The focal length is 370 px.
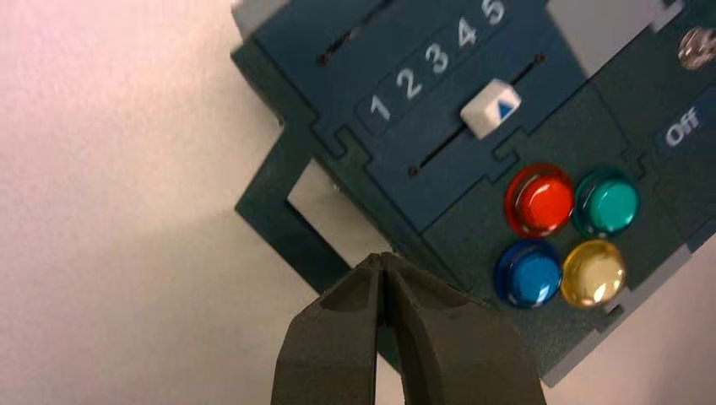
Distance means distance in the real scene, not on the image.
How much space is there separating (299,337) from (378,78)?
0.329ft

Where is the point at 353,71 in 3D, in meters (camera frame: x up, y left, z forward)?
(0.050, 0.001, 0.137)

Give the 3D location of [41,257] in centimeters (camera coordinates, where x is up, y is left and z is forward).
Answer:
(-3.1, 18.1, 20.8)

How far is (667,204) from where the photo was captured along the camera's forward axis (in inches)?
6.87

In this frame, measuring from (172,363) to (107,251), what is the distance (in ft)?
0.268

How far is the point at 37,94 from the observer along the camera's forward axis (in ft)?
0.636

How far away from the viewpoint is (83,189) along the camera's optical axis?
20.6 cm

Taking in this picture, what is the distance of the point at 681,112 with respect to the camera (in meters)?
0.168

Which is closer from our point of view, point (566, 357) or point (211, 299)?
point (566, 357)

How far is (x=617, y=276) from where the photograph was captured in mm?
166

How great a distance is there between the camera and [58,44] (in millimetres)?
192

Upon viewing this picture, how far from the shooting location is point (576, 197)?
6.38 inches

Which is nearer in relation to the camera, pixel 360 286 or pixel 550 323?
pixel 360 286

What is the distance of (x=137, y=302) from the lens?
22.1 cm

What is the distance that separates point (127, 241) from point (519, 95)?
0.223 metres

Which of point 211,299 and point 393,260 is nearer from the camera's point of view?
point 393,260

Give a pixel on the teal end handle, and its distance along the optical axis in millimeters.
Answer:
[282,211], 140 millimeters

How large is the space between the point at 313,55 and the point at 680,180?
181 millimetres
